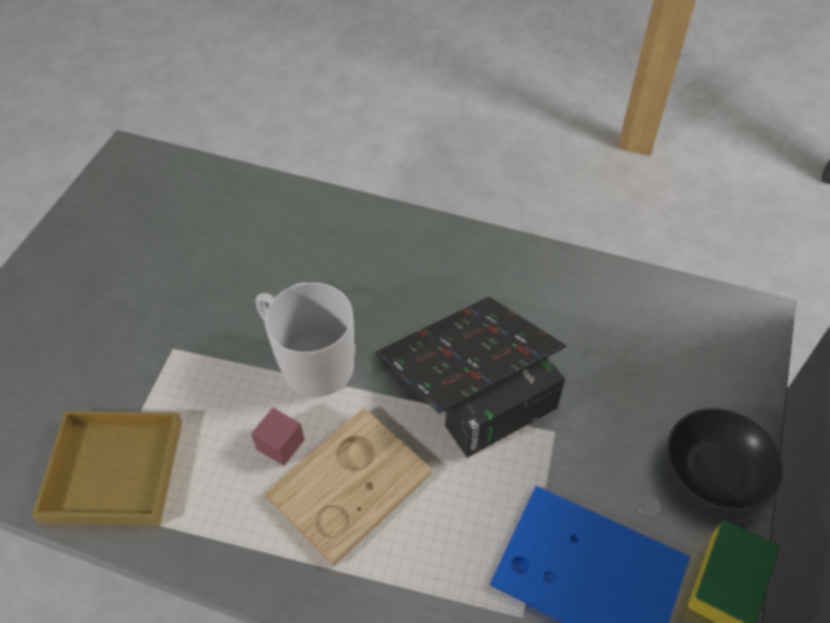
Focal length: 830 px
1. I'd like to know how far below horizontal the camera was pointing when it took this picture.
54 degrees
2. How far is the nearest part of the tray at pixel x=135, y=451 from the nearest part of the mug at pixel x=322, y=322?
5.0 inches
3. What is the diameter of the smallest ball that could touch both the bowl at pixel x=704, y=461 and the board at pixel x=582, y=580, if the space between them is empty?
2.3 inches
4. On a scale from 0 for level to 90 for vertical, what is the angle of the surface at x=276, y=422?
0 degrees
